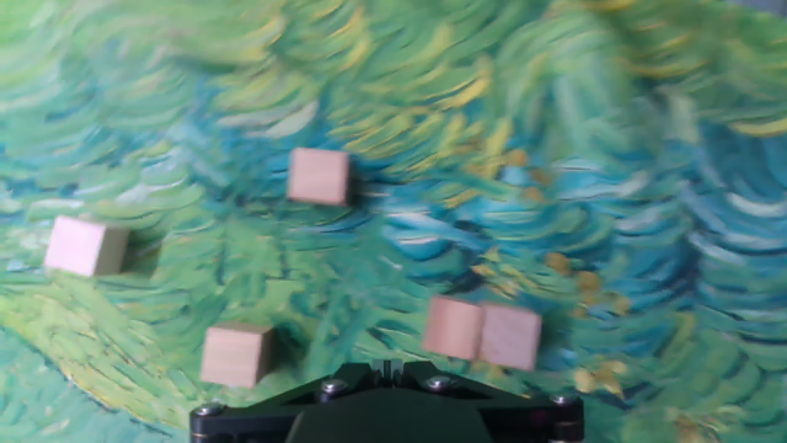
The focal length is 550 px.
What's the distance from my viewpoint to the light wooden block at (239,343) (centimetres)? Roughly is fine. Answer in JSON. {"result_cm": 31}
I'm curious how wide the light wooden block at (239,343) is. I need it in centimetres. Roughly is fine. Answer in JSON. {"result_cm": 4}
